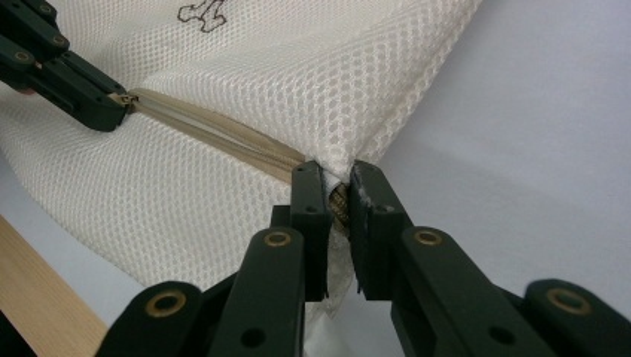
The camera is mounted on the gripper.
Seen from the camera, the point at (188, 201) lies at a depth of six inches.
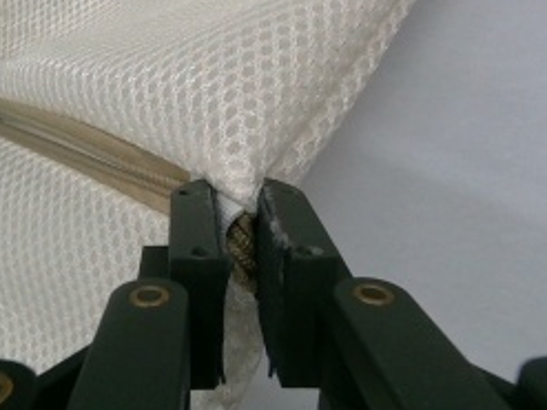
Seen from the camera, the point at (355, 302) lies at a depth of three inches.
